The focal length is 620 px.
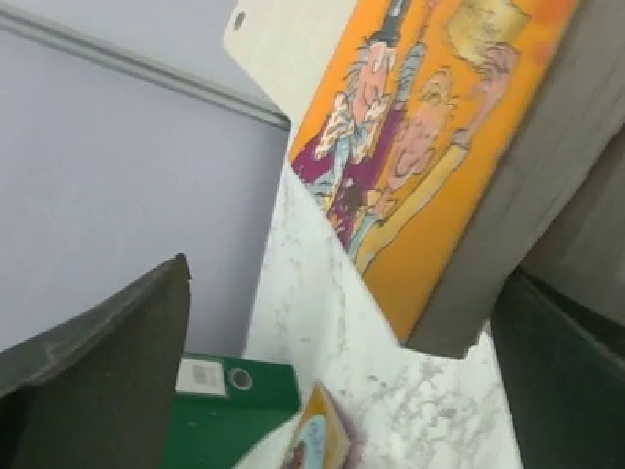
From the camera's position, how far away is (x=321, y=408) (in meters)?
0.786

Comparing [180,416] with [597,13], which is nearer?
[597,13]

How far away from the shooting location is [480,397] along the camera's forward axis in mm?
593

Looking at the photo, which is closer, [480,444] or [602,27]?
[602,27]

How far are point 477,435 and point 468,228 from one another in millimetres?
513

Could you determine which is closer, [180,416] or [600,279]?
[600,279]

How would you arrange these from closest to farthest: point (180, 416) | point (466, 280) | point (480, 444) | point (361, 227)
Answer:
1. point (466, 280)
2. point (361, 227)
3. point (480, 444)
4. point (180, 416)

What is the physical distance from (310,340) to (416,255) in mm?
741

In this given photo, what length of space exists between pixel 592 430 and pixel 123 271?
0.948 m

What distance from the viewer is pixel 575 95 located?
11.6 centimetres

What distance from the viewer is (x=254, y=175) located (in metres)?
1.091

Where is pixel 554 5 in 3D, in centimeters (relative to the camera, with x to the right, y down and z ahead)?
(4.7, -4.4, 11.3)

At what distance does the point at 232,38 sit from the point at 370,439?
0.508m

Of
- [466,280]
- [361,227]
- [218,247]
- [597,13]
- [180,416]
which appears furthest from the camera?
[218,247]

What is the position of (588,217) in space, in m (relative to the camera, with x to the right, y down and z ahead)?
(0.060, -0.004, 0.131)

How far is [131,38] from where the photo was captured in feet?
2.910

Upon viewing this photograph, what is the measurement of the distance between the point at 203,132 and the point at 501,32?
3.109ft

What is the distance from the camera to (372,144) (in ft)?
0.545

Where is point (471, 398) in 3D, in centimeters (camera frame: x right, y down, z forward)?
(15.5, 15.9, 60.2)

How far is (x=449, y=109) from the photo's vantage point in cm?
13.8

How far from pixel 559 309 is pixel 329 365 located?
0.727 meters

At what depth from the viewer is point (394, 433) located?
2.243 feet

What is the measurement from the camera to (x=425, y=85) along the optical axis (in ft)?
0.491
